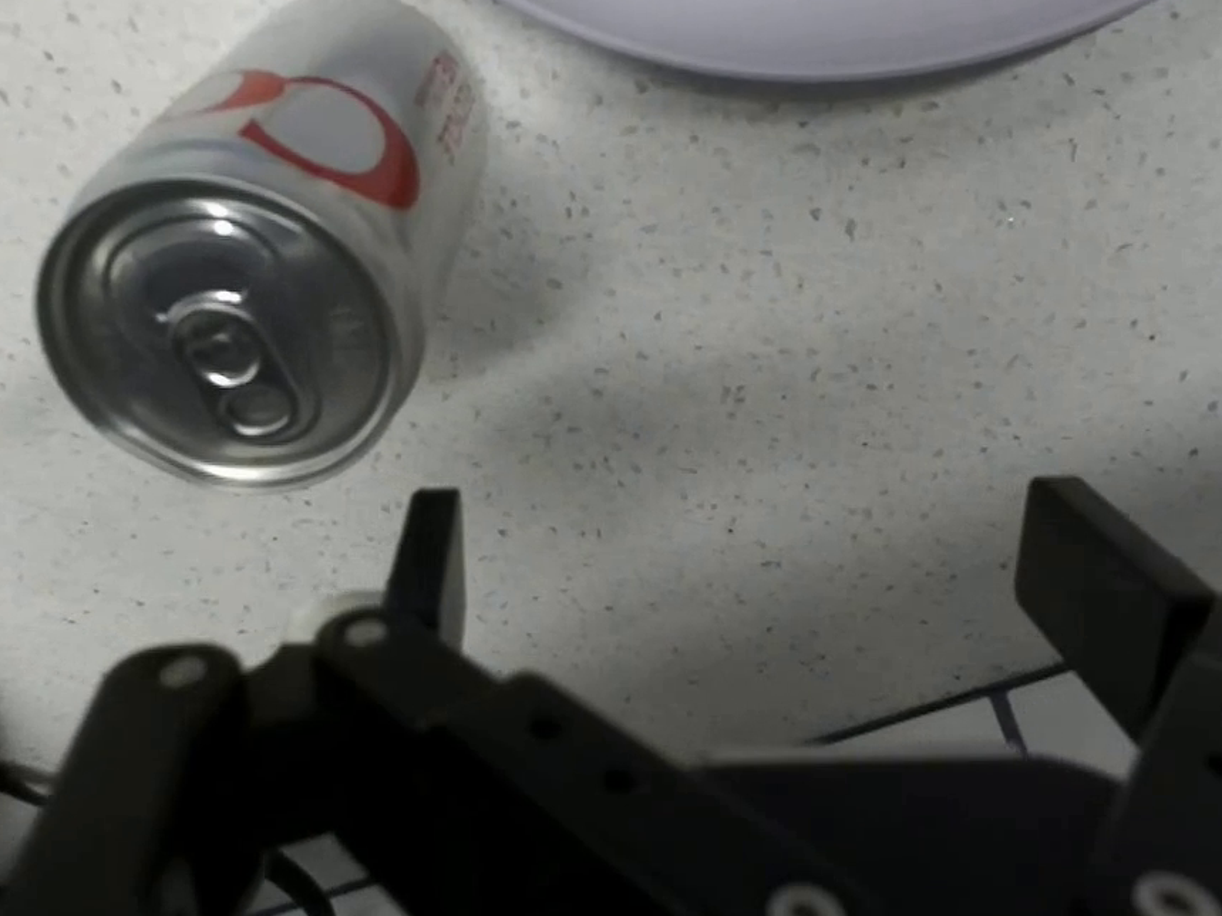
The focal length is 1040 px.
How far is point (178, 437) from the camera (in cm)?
16.2
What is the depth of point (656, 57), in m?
0.210
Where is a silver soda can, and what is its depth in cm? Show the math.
Pixel: (249, 258)
Endpoints: (124, 149), (431, 317)
Span in pixels = sqrt((431 - 124)^2 + (317 - 149)^2) = 350 px
True span ≈ 4.8 cm
Distance from the camera = focal length * true span / span in pixels = 1040 * 4.8 / 350 = 14.3 cm
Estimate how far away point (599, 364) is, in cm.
27.4
